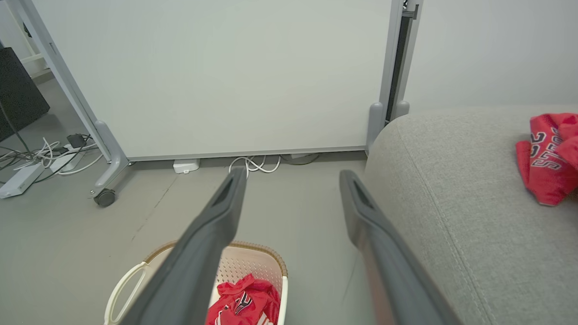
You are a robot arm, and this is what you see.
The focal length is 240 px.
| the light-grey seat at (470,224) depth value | 9 inches. |
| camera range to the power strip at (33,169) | 41 inches. |
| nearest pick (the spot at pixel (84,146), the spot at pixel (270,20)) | The spot at pixel (270,20). |
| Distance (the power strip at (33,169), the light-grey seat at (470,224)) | 62 inches. |
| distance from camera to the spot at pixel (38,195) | 37 inches. |
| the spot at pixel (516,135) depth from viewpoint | 13 inches. |
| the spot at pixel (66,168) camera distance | 42 inches. |
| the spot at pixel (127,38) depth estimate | 26 inches. |
